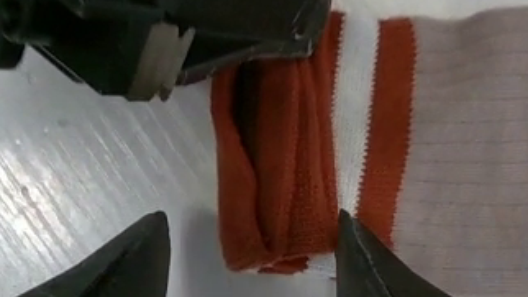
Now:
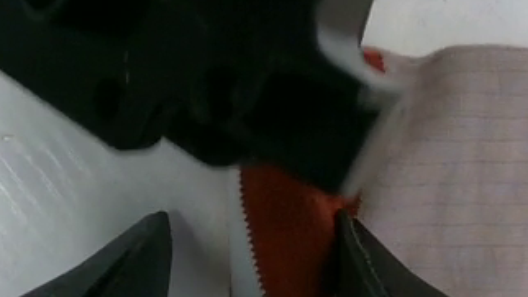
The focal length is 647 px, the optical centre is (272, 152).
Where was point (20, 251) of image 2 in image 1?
[72, 222]
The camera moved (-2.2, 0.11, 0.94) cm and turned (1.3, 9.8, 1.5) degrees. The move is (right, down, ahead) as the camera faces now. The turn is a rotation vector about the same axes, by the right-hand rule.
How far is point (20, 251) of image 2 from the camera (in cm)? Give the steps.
Match in image 1: (72, 222)
Lens distortion: small
With the camera's turn undone = (72, 222) rotated by (-1.3, -9.8, -1.5) degrees = (-56, 250)
Shift in x = -56 − 20 = -76 px
Pixels from centre = -56 − 272 = -328 px
Depth = (focal length × move right − pixels from centre × move ahead) ÷ shift = (647 × (-2.2) − (-328) × 0.94) ÷ (-76) = (-1423.4 − (-308.32)) ÷ (-76) = -1115.08 ÷ (-76) = 14.7 cm
